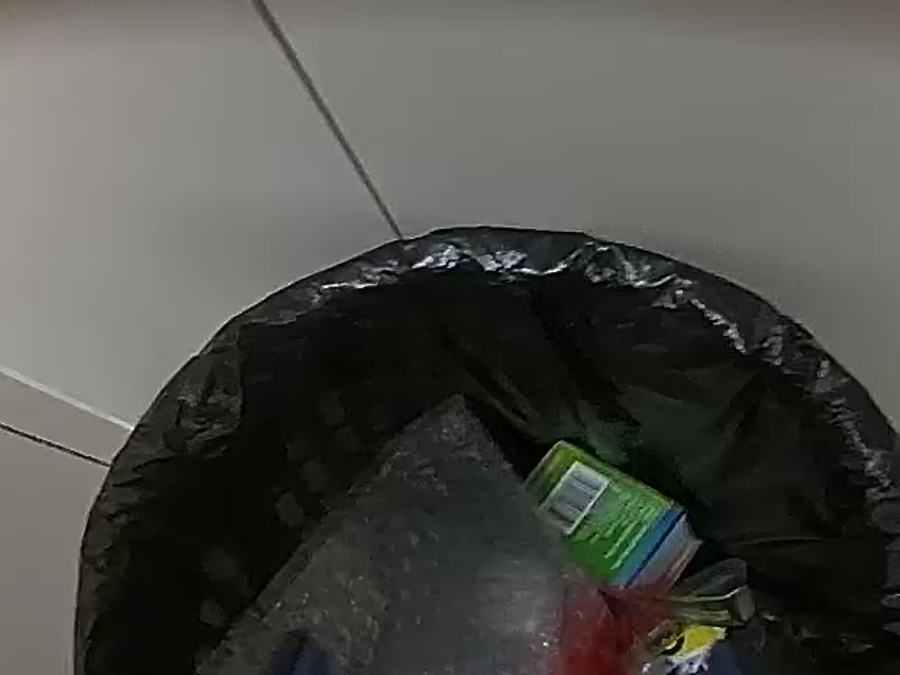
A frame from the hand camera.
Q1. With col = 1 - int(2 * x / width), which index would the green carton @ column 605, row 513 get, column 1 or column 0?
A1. column 0

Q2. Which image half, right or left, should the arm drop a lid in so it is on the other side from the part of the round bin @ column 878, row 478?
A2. left

